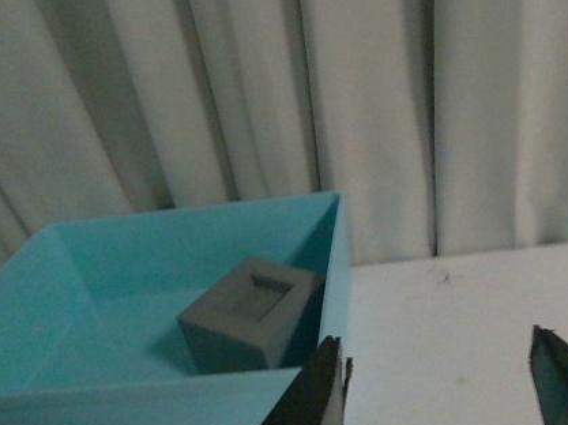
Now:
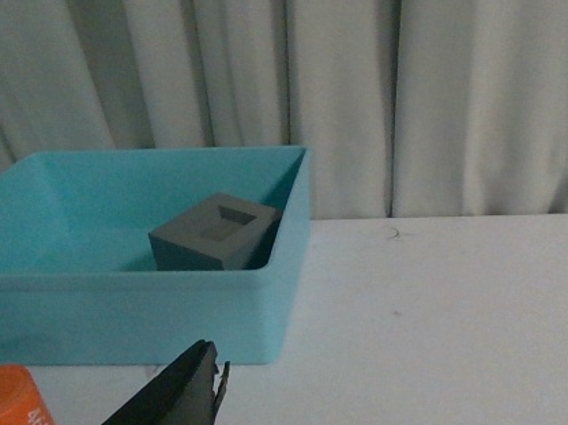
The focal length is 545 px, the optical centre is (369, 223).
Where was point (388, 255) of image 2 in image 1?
[441, 304]
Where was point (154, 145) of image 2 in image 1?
[174, 203]
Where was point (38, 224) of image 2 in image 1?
[59, 301]
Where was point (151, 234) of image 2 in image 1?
[181, 318]
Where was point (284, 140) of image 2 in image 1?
[313, 184]
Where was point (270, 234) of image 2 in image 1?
[313, 307]
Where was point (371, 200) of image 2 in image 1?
[413, 240]
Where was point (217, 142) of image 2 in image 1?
[240, 190]
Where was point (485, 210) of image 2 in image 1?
[540, 239]
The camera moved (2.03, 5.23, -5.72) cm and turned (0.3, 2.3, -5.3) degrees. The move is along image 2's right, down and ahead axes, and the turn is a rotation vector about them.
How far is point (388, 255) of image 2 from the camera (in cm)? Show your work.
Match in image 1: (441, 304)
Lens distortion: small
With the camera's turn undone = (441, 304) rotated by (-0.3, -2.3, 5.3) degrees = (411, 312)
Disparity in y = 312 − 255 = 57 px
Pixels from centre = 312 − 223 = 89 px
Depth = (focal length × move down − pixels from centre × move ahead) / disparity = (545 × 5.23 − 89 × (-5.72)) / 57 = (2850.35 − (-509.08)) / 57 = 3359.43 / 57 = 58.9 cm
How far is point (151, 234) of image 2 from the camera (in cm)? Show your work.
Match in image 1: (181, 318)
Lens distortion: small
With the camera's turn undone = (181, 318) rotated by (-0.3, -2.3, 5.3) degrees = (148, 303)
Disparity in y = 303 − 234 = 69 px
Pixels from centre = 303 − 223 = 80 px
Depth = (focal length × move down − pixels from centre × move ahead) / disparity = (545 × 5.23 − 80 × (-5.72)) / 69 = (2850.35 − (-457.6)) / 69 = 3307.95 / 69 = 47.9 cm
